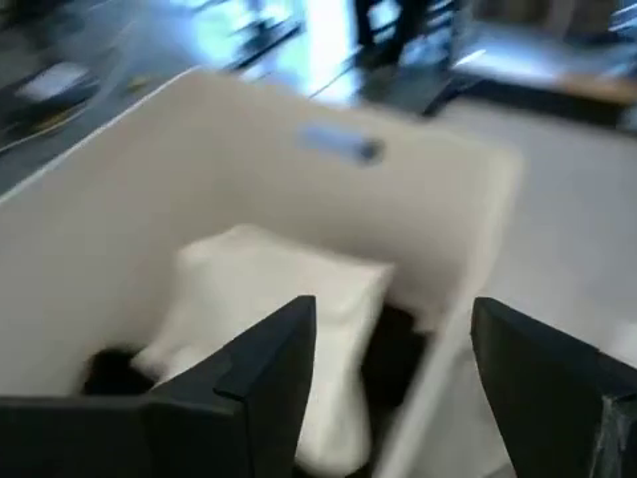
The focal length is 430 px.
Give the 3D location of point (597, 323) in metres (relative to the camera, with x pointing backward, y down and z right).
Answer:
(-0.423, 0.087, 0.289)

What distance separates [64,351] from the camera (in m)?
0.37

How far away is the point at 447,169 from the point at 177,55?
320.2 centimetres

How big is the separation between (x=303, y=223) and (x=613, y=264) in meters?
0.36

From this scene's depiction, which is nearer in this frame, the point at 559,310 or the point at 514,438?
the point at 514,438

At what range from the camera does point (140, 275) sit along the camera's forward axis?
411mm

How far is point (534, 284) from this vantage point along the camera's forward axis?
46.6 cm

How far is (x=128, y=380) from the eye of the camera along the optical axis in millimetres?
391

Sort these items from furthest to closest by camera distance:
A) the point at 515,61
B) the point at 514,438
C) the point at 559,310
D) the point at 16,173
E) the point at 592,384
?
the point at 16,173 > the point at 515,61 > the point at 559,310 > the point at 514,438 > the point at 592,384

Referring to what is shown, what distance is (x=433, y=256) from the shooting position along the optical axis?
390 mm

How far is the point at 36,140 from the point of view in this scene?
8.275 feet

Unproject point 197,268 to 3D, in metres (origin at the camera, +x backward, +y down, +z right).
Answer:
(-0.367, 0.025, -0.101)

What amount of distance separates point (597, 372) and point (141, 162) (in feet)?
1.23

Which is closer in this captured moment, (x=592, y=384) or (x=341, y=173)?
(x=592, y=384)

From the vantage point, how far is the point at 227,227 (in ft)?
1.59

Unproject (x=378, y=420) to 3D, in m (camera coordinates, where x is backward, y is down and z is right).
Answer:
(-0.378, 0.162, 0.054)

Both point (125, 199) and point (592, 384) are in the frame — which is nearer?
point (592, 384)

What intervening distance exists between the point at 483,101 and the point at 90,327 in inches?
26.48

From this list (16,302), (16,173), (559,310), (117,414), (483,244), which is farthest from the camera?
(16,173)

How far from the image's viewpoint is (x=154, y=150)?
1.248 feet

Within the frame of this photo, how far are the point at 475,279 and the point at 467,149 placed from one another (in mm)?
120

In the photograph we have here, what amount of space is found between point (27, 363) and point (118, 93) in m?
2.83

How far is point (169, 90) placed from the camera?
37.2cm
